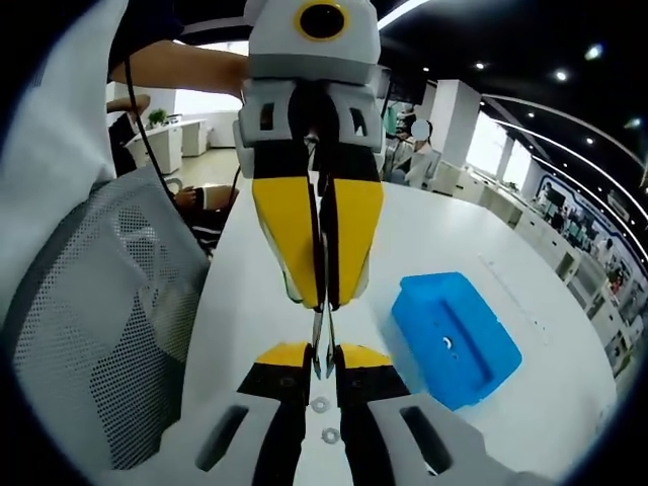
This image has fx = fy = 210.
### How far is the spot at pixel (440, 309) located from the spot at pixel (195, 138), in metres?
4.324 m.

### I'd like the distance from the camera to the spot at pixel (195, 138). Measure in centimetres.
304.3 cm.

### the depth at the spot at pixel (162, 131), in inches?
78.8 in.

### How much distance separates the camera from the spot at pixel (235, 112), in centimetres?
344.1 cm.

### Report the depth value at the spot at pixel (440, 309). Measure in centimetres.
27.3 cm.

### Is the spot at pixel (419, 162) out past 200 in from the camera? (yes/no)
No.

